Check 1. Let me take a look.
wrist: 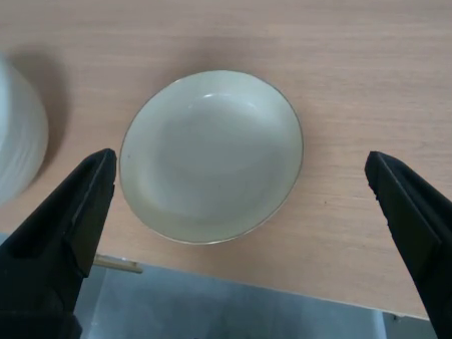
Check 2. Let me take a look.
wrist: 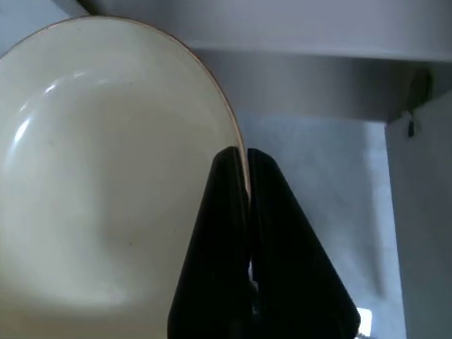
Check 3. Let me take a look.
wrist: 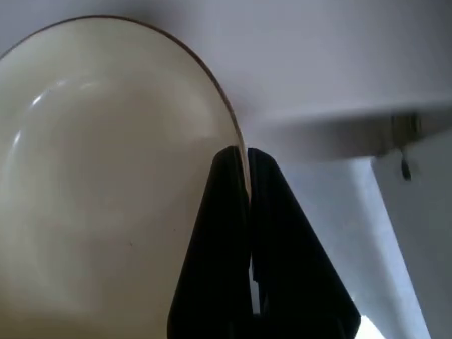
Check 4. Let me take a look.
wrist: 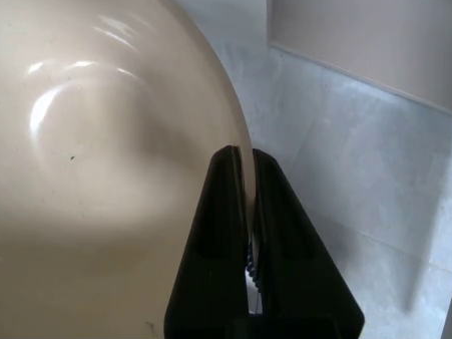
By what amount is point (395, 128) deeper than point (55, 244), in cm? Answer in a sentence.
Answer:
The depth gap between point (55, 244) and the farther point (395, 128) is 46.1 cm.
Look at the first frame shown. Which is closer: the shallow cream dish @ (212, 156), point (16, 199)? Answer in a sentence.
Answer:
Of the shallow cream dish @ (212, 156) and point (16, 199), the one in front from the camera's view is the shallow cream dish @ (212, 156).
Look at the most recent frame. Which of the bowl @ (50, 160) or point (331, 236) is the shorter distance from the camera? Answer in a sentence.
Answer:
Between the bowl @ (50, 160) and point (331, 236), the one closer to the camera is the bowl @ (50, 160).
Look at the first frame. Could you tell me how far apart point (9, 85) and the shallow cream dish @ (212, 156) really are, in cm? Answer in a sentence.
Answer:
Point (9, 85) and the shallow cream dish @ (212, 156) sit about 17.3 cm from each other.
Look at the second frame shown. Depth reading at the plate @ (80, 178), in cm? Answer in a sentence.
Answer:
Seen from the camera, the plate @ (80, 178) lies at a depth of 16.6 cm.
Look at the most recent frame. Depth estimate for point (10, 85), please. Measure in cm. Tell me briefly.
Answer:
The depth at point (10, 85) is 15.0 cm.
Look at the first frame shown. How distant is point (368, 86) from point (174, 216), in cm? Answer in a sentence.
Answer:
A straight line from point (174, 216) to point (368, 86) would be 18.6 cm long.
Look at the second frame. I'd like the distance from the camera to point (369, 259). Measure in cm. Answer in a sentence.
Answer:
From where the picture was taken, point (369, 259) is about 69.2 cm away.
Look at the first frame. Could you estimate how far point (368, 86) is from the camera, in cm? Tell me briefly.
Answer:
The photo places point (368, 86) at a depth of 26.4 cm.
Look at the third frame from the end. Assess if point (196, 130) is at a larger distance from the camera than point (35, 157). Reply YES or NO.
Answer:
NO
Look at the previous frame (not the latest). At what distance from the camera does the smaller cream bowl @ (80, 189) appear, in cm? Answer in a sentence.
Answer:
The smaller cream bowl @ (80, 189) lies at roughly 15.2 cm from the camera.
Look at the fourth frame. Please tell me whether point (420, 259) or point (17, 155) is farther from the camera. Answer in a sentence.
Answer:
Looking at point (420, 259) and point (17, 155), the one further back is point (420, 259).
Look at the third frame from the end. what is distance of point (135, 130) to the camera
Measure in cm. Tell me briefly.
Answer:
The distance from the camera to point (135, 130) is 15.8 cm.
